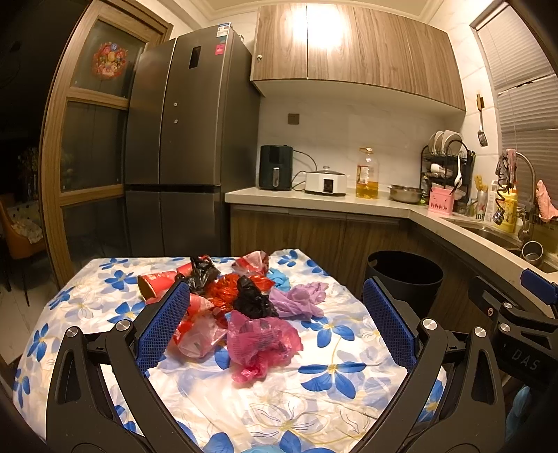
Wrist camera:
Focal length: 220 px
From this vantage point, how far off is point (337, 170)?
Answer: 151.2cm
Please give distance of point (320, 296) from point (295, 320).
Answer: 9.8cm
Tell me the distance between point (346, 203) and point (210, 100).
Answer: 85.1cm
